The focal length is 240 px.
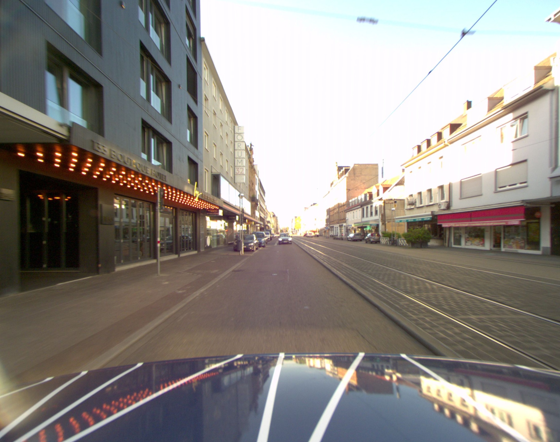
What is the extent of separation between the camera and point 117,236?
9.41 meters

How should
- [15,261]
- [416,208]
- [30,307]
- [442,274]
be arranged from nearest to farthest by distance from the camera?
[30,307], [15,261], [442,274], [416,208]

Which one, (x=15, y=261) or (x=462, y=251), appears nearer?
(x=15, y=261)

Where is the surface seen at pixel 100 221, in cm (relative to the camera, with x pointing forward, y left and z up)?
(833, 628, -5)

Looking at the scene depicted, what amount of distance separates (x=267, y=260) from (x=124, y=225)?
7.47 meters

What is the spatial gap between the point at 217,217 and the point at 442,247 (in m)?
23.6

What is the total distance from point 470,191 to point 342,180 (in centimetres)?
4557

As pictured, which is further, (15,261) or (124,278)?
(124,278)

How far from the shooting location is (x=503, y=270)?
10.2m

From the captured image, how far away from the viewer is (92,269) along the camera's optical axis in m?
8.10

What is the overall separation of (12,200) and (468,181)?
28.4m

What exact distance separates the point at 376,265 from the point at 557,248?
1237 cm

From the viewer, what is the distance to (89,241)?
8135mm

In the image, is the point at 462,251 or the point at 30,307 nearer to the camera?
the point at 30,307

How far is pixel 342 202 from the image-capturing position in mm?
66910

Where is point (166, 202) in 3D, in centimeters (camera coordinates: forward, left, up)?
(1293, 615, 94)

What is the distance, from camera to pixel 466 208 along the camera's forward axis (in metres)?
21.4

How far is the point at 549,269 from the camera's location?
1065cm

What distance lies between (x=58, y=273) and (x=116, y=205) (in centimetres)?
307

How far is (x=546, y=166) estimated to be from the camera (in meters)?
14.9

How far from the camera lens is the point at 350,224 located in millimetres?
58360

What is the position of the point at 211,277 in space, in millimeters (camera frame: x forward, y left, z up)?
(8909, 2598, -2185)

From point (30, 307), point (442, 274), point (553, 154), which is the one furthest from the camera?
point (553, 154)
